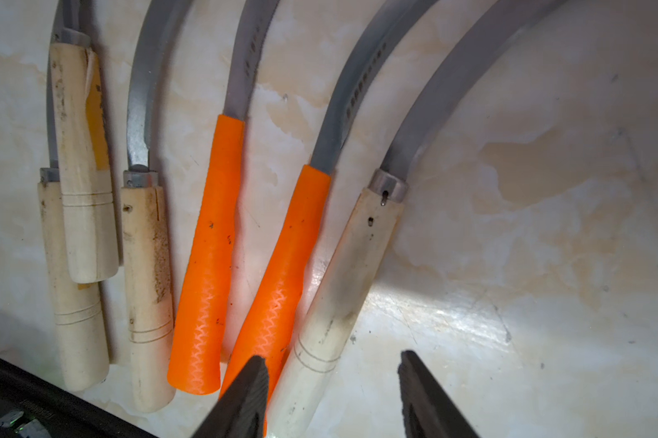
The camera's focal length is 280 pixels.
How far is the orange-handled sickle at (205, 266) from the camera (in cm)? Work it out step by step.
Real span ≈ 14.7 cm
Edges: (192, 393), (222, 114)
Span in the image = √((222 − 192)² + (393 − 114)²) = 281 px
Depth = focal length × real span / span in the image = 280 × 14.7 / 281 = 14.6 cm
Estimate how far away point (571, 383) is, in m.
0.128
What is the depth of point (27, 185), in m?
0.201
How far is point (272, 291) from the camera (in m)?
0.147
